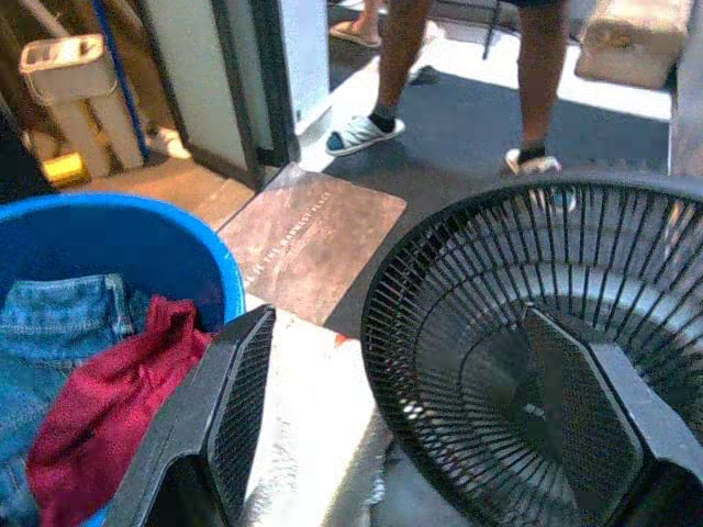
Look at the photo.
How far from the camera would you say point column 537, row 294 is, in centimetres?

24.9 cm

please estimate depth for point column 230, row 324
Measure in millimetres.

102 mm

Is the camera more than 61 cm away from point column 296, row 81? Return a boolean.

true

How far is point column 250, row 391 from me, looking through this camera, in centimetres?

9.1 cm

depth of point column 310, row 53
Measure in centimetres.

117.5 cm

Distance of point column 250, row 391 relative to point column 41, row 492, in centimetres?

39.2 cm

